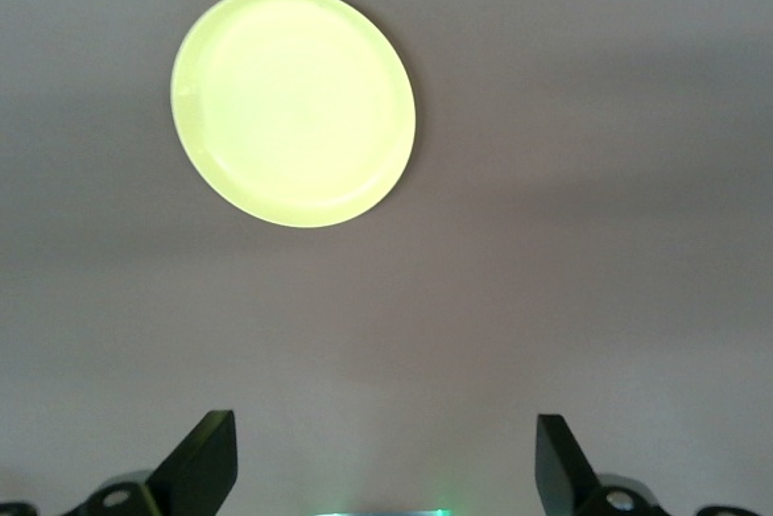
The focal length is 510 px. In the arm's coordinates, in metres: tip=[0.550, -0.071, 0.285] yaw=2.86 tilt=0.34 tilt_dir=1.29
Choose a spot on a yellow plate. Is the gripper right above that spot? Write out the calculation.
Yellow plate: at (292, 103)
Spot straight below the gripper: (408, 160)
Error right in the image ≈ -0.090 m
Error up in the image ≈ 0.048 m
Image right, in the arm's axes = (cos(yaw), sin(yaw)) = (cos(2.86), sin(2.86)) = (-0.961, 0.278)
Image up, in the arm's axes = (-sin(yaw), cos(yaw)) = (-0.278, -0.961)
Move = error right × image right + error up × image up = -0.090 × (-0.961, 0.278) + 0.048 × (-0.278, -0.961) = (0.073, -0.071) m
Goal = tip + move = (0.550, -0.071) + (0.073, -0.071) = (0.623, -0.142) m
Distance to move = √(0.073² + (-0.071)²) = 0.102 m
Lined up (within 0.02 m)? 0.102 ≥ 0.02, so no
